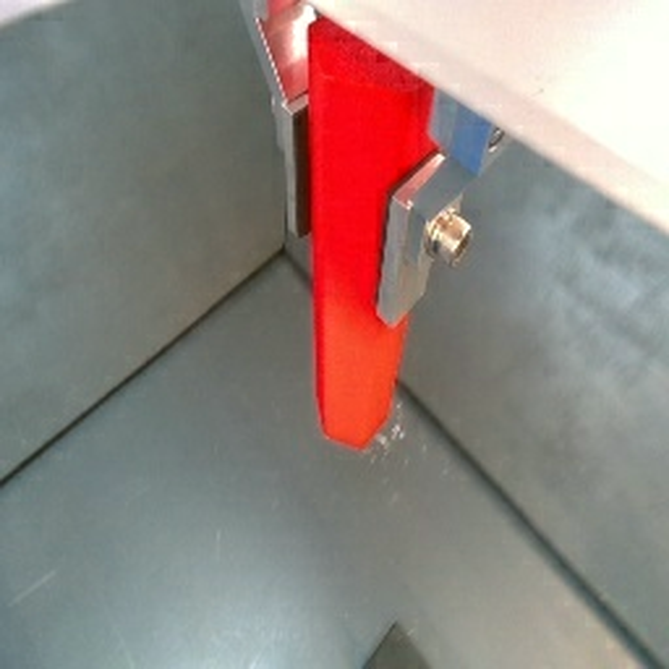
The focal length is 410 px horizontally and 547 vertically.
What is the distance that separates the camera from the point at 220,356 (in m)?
0.365

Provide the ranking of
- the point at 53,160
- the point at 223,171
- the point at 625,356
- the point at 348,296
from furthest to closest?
1. the point at 223,171
2. the point at 53,160
3. the point at 625,356
4. the point at 348,296

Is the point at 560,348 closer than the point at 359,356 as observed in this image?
No

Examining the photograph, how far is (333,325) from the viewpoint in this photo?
0.164 meters

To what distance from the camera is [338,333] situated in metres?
0.166

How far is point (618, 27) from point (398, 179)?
0.198 feet

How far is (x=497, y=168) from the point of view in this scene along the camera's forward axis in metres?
0.317

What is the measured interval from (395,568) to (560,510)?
0.404ft

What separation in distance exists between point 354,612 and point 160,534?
145mm

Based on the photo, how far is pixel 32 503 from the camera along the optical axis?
300mm

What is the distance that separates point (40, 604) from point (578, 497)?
0.375 metres

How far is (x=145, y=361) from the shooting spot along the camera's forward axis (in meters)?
0.351

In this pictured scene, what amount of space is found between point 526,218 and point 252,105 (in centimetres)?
25.3

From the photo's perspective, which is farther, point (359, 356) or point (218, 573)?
point (218, 573)

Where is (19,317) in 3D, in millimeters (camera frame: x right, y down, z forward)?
(-226, -11, 298)

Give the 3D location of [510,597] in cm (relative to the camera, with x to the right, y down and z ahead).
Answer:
(13.1, 13.9, 28.9)

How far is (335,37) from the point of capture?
0.356ft

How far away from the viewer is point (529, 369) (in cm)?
30.4

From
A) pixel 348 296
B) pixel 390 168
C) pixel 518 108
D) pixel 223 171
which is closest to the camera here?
pixel 518 108

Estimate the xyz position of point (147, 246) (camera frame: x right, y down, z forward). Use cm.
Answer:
(-15.0, -5.7, 34.3)

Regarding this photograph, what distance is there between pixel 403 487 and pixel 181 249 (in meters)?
0.241

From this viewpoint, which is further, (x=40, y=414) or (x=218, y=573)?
(x=40, y=414)

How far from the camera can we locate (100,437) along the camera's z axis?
0.325 meters
